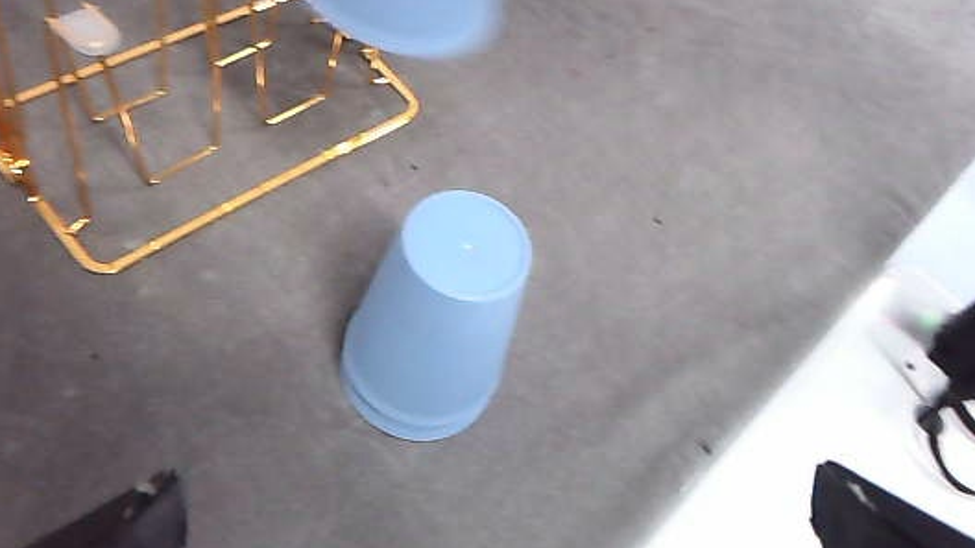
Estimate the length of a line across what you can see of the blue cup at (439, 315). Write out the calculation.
Actual size ~ 7.4 cm
Edge pixels: (373, 280), (507, 351)
Size in the image = sqrt((507 - 373)**2 + (351 - 280)**2) = 152 px
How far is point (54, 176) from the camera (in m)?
0.47
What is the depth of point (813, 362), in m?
0.54
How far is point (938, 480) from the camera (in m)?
0.51
